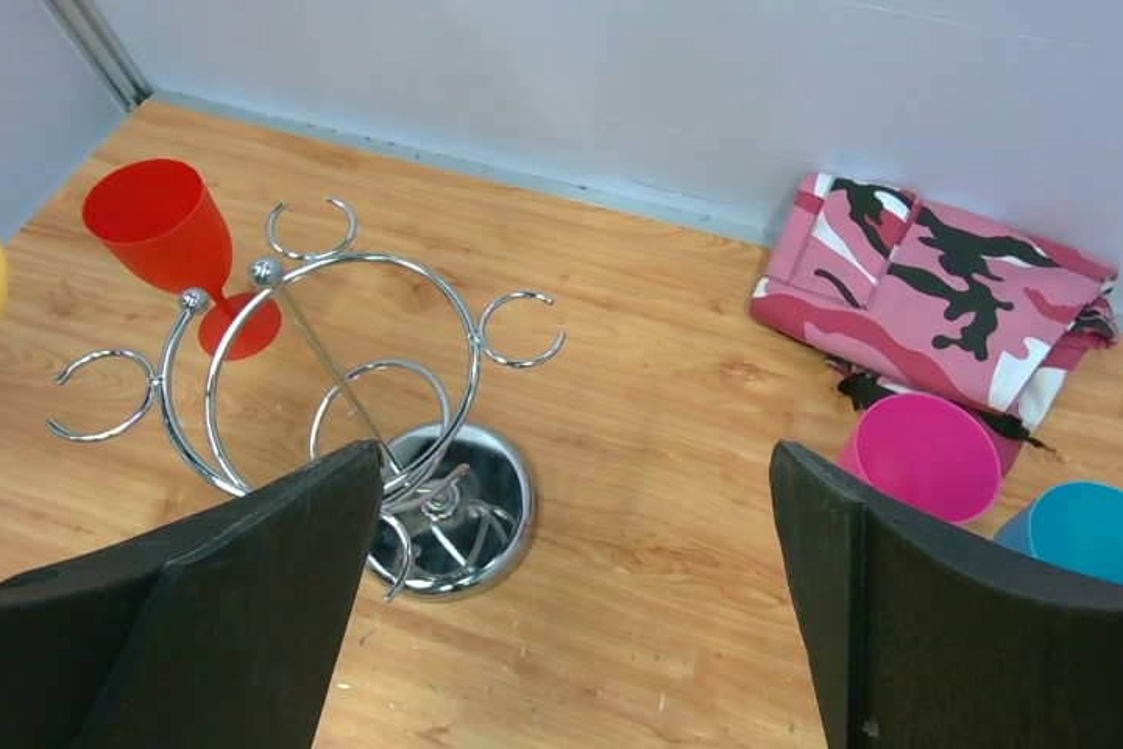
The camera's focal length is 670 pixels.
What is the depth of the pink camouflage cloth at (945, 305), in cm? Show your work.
Physical span ~ 26.4 cm
Edge pixels: (776, 246), (1082, 354)
Span in the image = sqrt((1082 - 776)**2 + (354 - 246)**2) = 324 px
Distance = focal length * physical span / span in the image = 670 * 26.4 / 324 = 54.6 cm
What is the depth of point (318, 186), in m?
0.715
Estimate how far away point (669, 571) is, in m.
0.519
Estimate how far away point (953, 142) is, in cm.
56.1
